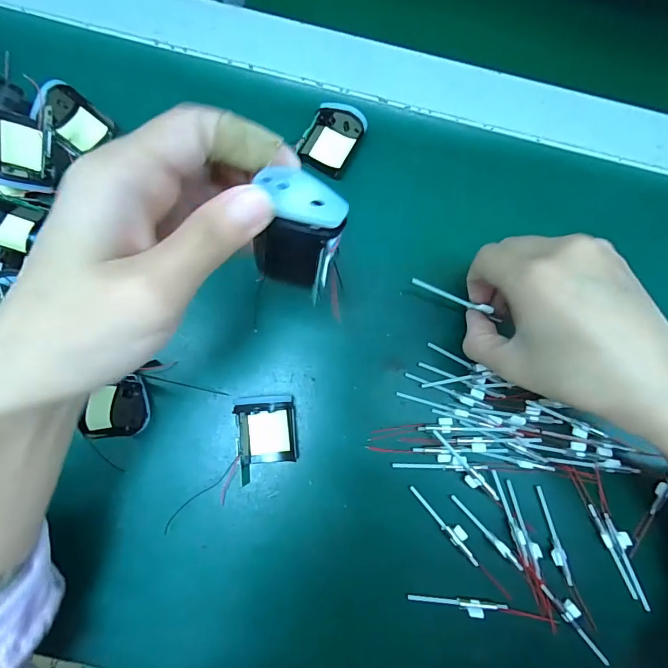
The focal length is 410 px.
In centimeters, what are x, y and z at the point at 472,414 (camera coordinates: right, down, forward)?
(9.0, 5.2, 26.6)

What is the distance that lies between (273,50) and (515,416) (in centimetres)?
30.9

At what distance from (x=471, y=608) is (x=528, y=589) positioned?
0.124 ft

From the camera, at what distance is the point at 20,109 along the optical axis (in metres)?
0.27

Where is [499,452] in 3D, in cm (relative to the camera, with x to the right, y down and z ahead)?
(10.7, 7.6, 26.5)

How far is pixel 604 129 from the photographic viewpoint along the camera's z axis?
30.2 centimetres

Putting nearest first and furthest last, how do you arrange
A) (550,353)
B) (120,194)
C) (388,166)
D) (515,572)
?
(120,194) < (550,353) < (515,572) < (388,166)

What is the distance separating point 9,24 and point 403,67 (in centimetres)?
28.2

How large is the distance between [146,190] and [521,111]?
28.7 centimetres

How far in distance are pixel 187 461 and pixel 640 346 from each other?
255 mm

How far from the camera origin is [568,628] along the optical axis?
0.819ft

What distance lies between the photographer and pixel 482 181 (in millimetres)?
306

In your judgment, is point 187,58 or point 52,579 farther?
point 187,58

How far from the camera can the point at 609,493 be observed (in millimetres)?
264

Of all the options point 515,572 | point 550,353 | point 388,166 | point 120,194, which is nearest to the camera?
point 120,194

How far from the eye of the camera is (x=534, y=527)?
10.23 inches

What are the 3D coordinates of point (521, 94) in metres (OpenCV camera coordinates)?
(0.139, -0.177, 0.305)

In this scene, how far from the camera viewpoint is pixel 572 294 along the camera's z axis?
0.18 metres

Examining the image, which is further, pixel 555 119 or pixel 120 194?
pixel 555 119

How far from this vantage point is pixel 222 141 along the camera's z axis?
0.15 m

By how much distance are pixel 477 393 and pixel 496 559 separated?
102 mm

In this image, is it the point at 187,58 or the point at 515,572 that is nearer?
the point at 515,572

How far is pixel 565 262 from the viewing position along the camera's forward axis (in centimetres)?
18.5
